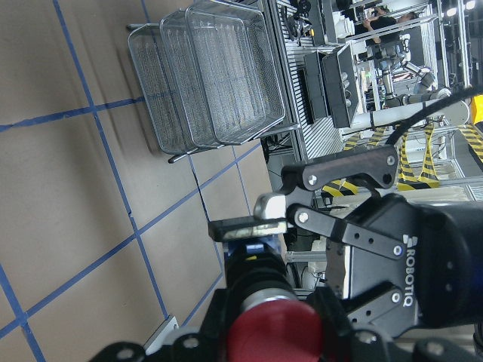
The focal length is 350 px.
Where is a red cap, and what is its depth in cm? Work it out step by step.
Position in the image: (279, 331)
Endpoints: (229, 331), (322, 331)
Size in the image = 322 − 229 = 93 px
Actual size ≈ 3.5 cm
Depth = focal length × actual size ÷ size in the image = 350 × 3.5 ÷ 93 = 13.2 cm
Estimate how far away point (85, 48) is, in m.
0.599
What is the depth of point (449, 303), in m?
0.179
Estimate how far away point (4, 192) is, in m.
0.455
